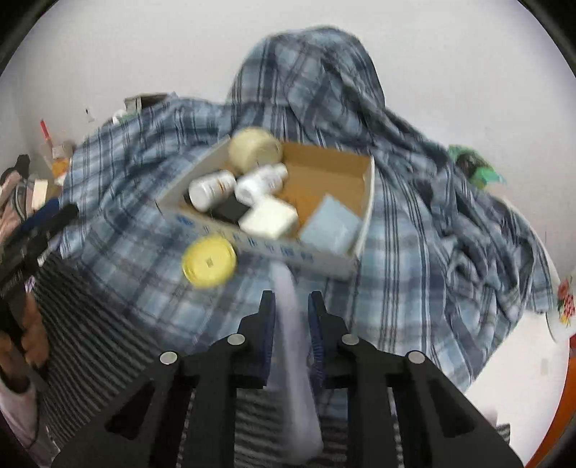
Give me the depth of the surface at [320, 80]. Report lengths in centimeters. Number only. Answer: 26.9
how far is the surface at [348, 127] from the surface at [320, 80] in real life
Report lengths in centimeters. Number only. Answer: 9.3
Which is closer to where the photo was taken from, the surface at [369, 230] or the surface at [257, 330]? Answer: surface at [257, 330]
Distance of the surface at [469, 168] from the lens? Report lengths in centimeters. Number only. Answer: 29.8
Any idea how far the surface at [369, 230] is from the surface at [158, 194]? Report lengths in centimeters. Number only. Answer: 31.4
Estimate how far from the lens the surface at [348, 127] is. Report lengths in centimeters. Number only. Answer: 32.4
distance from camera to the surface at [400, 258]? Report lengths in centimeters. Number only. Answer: 22.1
